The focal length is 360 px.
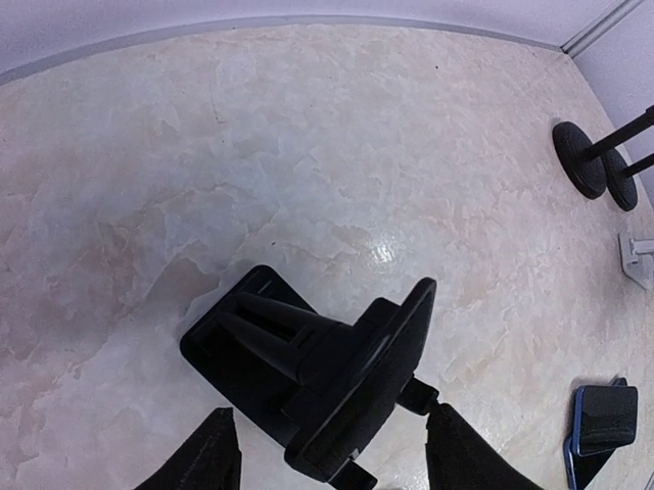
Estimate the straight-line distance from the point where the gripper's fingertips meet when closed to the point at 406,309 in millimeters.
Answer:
40

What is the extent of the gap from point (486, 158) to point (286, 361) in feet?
0.931

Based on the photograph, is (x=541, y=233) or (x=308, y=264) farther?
(x=541, y=233)

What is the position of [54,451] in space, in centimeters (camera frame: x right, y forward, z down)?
(-14.8, 13.3, 11.2)

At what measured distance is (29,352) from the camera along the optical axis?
0.144m

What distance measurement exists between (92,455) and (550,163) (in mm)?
494

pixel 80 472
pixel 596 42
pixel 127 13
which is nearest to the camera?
pixel 80 472

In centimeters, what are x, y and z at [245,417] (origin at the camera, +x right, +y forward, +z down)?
(-4.5, 18.0, 9.4)

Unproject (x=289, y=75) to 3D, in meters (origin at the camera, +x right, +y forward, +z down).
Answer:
(-0.030, 0.260, -0.134)

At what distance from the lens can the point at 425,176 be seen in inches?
10.91

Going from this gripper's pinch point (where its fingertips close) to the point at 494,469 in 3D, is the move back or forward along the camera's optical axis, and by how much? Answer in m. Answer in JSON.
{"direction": "back", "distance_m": 0.036}

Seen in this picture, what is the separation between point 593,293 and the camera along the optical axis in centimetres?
32.7

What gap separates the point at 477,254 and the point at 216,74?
246 mm

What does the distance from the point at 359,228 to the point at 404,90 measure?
0.151 m

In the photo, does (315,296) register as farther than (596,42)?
No

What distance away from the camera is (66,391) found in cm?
14.7

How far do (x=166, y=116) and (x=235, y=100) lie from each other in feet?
0.167

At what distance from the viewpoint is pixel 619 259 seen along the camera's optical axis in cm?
37.6

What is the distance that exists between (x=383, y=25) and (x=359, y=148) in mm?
181

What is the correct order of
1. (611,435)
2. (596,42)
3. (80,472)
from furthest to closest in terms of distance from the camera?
1. (596,42)
2. (611,435)
3. (80,472)

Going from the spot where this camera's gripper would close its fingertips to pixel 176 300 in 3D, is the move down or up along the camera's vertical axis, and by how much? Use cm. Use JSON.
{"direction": "up", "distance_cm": 2.1}

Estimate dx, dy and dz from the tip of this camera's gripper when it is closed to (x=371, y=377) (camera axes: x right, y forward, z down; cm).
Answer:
(1.1, 0.3, -1.4)

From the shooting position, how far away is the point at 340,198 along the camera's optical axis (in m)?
0.242

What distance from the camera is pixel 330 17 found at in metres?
0.314

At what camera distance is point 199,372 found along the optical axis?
0.560ft

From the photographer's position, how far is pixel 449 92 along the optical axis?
0.327 m

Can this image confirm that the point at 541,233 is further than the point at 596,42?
No
